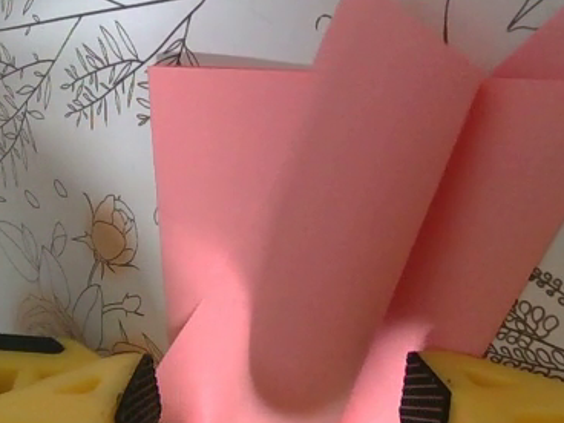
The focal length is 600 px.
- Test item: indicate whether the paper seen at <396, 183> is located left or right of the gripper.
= right
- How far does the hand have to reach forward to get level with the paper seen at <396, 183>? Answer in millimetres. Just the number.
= 7
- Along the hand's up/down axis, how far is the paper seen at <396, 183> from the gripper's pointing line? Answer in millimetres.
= up: 31
